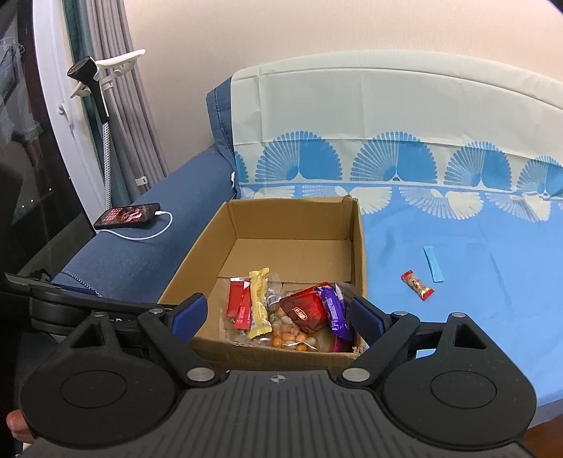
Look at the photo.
The point at column 315, row 353 appears at a camera distance of 25 centimeters.
Measured from the camera, the point at column 199, row 226 is 63 centimeters away.
A straight line from the point at column 315, row 353 to the point at column 127, row 417 would be 24 centimeters long.
From the lens, the point at column 220, row 320 is about 43 centimeters away.
The image puts the point at column 433, row 286 at a depth of 44 centimeters.
The distance from the camera to the point at column 178, row 276 is 39 centimeters.
